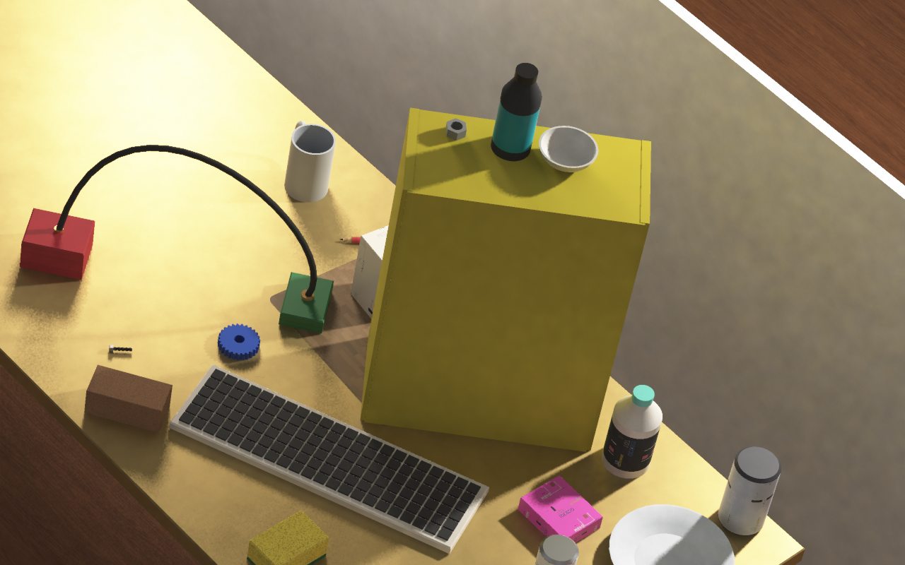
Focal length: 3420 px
would the can @ (749, 491) be more than 0.031 meters across
(Y/N) Answer: Y.
Quick one: is the bowl @ (568, 148) under 0.1 meters wide? (Y/N) Answer: Y.
Compute the depth of the can @ (749, 491) in camera coordinates. No need to be exact. Answer: Roughly 4.7 meters.
